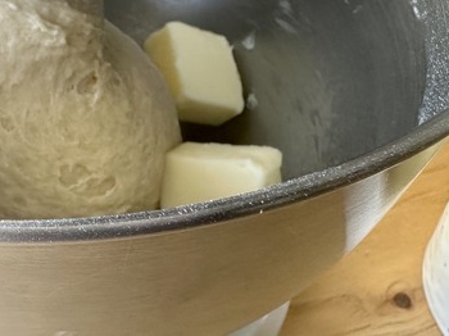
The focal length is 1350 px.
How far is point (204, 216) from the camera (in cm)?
30.9
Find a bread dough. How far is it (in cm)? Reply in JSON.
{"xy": [19, 94], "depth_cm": 44.6}
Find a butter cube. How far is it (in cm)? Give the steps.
Pixel: (217, 172)
Edge pixels: (163, 180), (280, 162)
Span in the image = sqrt((280 - 163)^2 + (180 - 162)^2) = 118 px
Actual span: about 4.0 cm
Distance from the camera = focal length * actual span / span in the image = 1350 * 4.0 / 118 = 45.8 cm
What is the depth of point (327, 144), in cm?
47.4
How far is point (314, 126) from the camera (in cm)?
48.6
